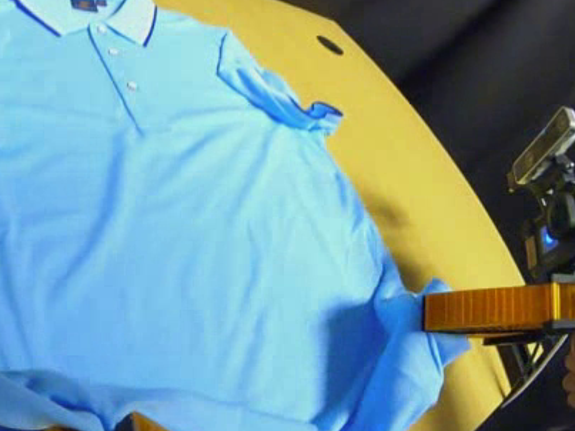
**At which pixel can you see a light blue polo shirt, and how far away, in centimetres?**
(113, 236), 24.7 centimetres

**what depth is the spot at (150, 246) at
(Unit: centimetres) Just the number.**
26.0

